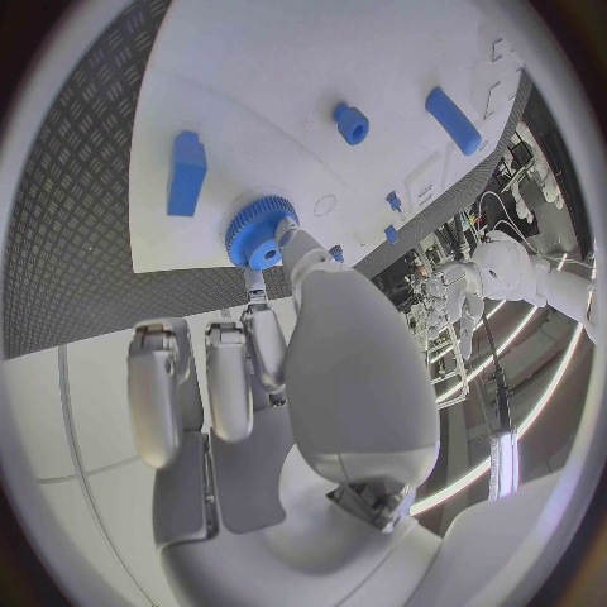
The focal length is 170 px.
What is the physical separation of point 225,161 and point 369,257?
0.39 m

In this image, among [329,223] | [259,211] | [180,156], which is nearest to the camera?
[180,156]

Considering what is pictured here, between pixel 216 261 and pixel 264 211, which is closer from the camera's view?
pixel 264 211

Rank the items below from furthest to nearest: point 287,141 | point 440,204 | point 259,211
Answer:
point 440,204 → point 259,211 → point 287,141

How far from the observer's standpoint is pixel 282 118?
0.216 feet

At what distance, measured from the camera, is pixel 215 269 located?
0.16m

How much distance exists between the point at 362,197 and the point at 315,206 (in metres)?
0.06

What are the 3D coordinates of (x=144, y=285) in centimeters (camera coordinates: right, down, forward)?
(-13.6, -1.3, 11.5)

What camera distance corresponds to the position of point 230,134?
0.06 meters

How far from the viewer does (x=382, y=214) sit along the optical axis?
8.51 inches

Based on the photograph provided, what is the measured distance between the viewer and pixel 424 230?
0.43 meters

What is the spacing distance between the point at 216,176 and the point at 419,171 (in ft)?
0.67

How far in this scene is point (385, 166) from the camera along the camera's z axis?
127mm

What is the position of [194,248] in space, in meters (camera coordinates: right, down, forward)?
(-0.080, -0.034, 0.115)

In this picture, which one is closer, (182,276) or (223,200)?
(223,200)

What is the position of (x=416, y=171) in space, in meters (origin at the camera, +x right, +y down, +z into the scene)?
(0.136, -0.122, 0.145)

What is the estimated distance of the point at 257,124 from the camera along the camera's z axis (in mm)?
64

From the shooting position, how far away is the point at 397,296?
1629mm

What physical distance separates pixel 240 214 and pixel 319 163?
61mm

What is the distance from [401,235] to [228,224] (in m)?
0.40

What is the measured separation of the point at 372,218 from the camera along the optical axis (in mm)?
213

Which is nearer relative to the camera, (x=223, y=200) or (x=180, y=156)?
(x=180, y=156)
